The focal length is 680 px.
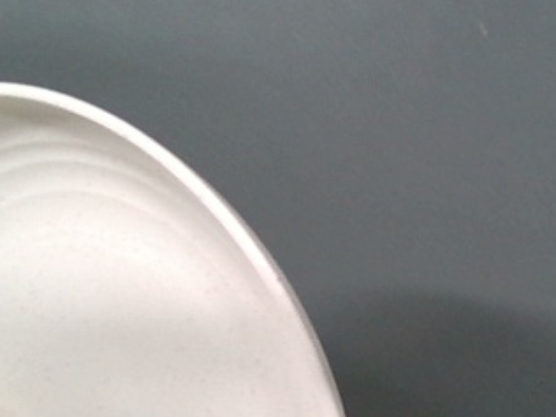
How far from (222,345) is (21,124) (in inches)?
2.91

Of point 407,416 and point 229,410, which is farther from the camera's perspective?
point 407,416

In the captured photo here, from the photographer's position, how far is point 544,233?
1.041 ft

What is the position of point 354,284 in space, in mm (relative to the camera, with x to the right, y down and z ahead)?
(40, 40, 354)

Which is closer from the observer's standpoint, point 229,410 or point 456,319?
point 229,410

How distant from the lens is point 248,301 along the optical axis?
0.168 meters

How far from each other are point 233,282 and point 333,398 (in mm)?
41

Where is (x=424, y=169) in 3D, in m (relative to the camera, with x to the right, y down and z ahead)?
(0.074, -0.019, 0.337)

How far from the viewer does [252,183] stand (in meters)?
0.372

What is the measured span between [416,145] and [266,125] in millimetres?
80

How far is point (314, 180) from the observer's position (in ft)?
1.178

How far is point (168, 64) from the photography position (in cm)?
38.5

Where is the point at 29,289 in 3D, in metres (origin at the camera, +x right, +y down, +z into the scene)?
(-0.067, 0.023, 0.196)

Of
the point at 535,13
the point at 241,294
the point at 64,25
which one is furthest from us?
the point at 64,25

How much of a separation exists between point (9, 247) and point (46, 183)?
23mm

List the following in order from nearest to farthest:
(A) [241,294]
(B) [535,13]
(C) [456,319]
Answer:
(A) [241,294]
(B) [535,13]
(C) [456,319]

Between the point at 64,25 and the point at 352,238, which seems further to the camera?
the point at 64,25

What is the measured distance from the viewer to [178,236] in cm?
17.4

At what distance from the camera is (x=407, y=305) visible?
0.344 meters

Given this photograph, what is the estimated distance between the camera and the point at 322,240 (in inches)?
14.13

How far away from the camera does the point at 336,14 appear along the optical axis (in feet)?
1.146

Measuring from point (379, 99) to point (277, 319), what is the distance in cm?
20.6
